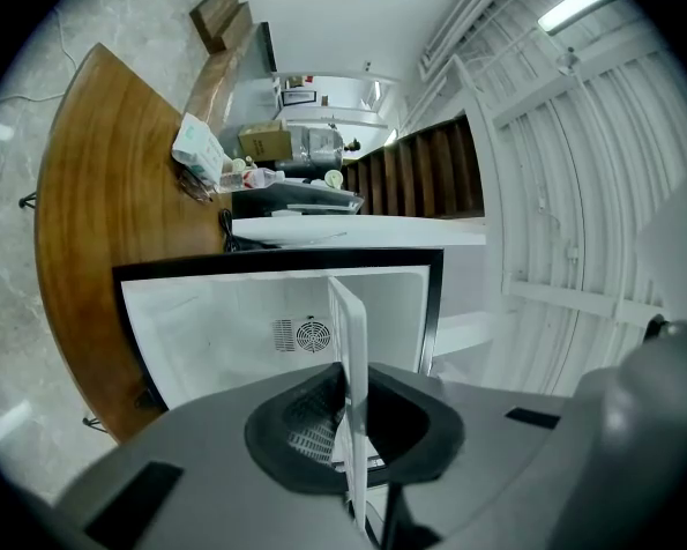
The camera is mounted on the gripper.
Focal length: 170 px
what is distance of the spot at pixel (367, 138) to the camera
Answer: 296.0 cm.
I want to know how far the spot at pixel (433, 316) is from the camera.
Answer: 21.3 cm.
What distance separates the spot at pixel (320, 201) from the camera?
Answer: 117.5 cm.
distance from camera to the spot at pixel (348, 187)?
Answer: 294.3 cm.
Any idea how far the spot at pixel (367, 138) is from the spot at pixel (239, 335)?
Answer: 393.5 cm.
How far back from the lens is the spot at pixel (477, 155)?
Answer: 134.0 cm.
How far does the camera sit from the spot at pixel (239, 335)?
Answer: 37.8 cm.
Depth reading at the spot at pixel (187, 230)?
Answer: 34.7 cm.
